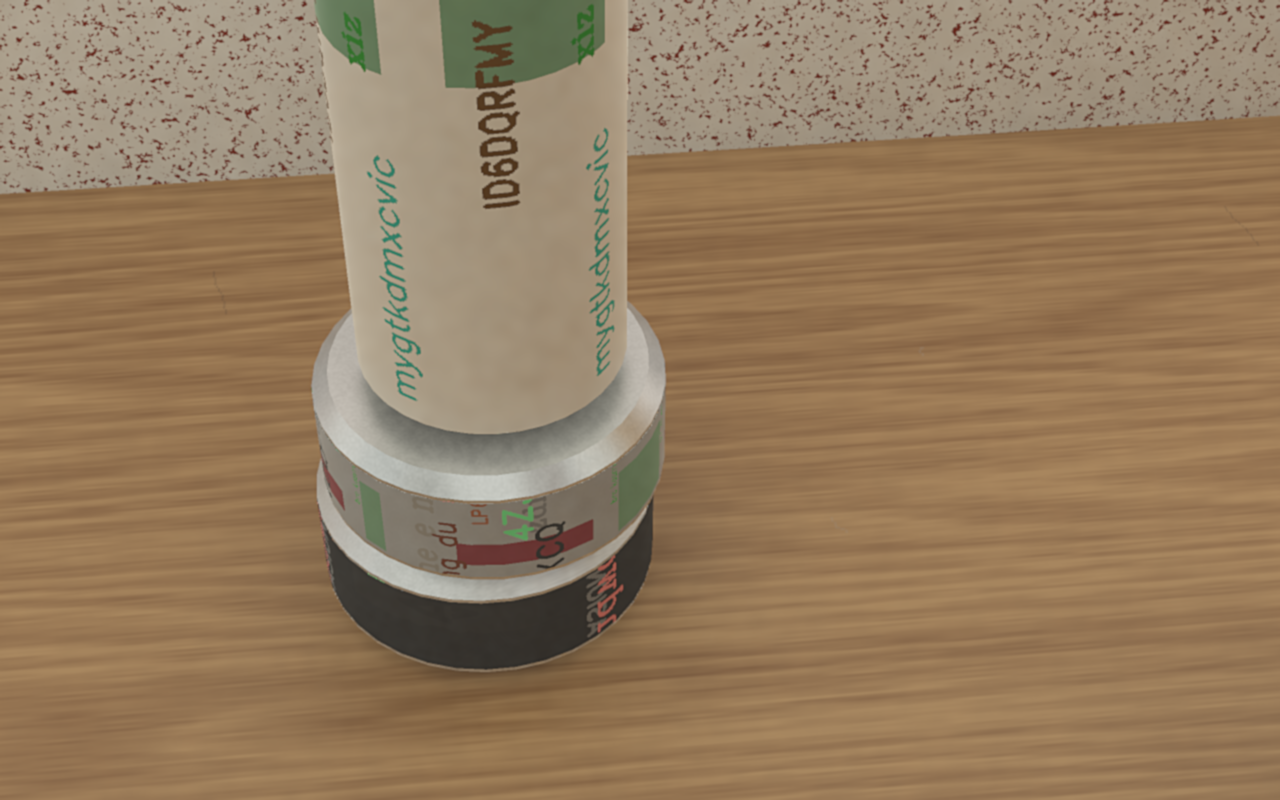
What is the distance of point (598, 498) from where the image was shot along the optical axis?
47.8 centimetres

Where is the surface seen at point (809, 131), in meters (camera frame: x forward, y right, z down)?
(0.668, 0.055, -0.087)

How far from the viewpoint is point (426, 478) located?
0.467 m

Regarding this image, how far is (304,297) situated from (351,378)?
0.440 ft

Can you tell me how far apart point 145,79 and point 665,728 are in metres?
0.269

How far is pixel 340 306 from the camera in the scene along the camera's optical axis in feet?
2.012

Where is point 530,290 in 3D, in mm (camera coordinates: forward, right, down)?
(440, -23, -23)

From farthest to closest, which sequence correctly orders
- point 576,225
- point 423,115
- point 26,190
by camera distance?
point 26,190 → point 576,225 → point 423,115

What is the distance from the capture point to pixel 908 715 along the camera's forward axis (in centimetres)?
50.5

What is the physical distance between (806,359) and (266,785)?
0.666 feet

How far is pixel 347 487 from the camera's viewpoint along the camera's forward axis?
48.4cm

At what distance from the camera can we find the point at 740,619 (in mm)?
526

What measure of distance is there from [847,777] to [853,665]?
1.35 inches

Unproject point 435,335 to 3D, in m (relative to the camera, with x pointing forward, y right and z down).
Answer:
(0.448, -0.044, -0.014)

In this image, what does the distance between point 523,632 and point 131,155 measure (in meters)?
0.238

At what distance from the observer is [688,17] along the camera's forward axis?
0.633 m

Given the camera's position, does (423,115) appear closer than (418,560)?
Yes

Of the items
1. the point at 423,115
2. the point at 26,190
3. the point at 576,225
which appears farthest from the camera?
the point at 26,190

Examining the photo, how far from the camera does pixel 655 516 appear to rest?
1.812 ft

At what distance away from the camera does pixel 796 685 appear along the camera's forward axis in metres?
0.511

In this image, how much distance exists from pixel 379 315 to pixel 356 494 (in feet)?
0.164

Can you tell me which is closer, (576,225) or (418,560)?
(576,225)
